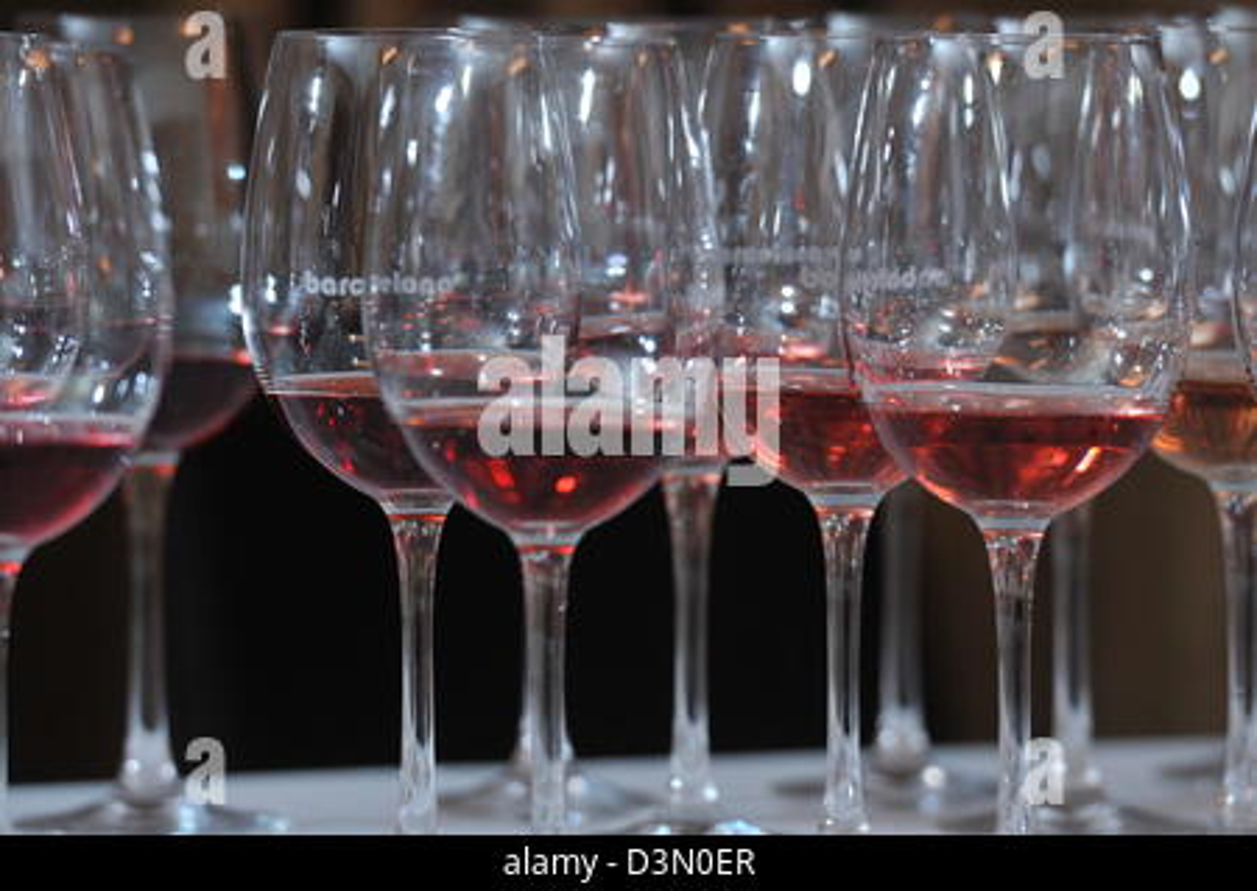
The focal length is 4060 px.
how long the wine glass at (188,389) is? Round it. Say it as you would aloud.
Nine inches
Range to the wine glass foot at (157,819)? Round it. Say it as you would aloud.
Forty-one inches
Across, is the wine glass stem at (146,638) bigger than 0.89 inches? True or false?
False
How long is the wine glass foot at (157,819)? Round it. Say it as you would aloud.
Three inches
What's the end-to-end length of the wine glass stem at (146,638)? Round it. Say it as you would aloud.
Four inches
Calculate the distance from the wine glass at (188,389) to the wine glass foot at (157,819). Round it. Say it as you would aloud.
Five inches
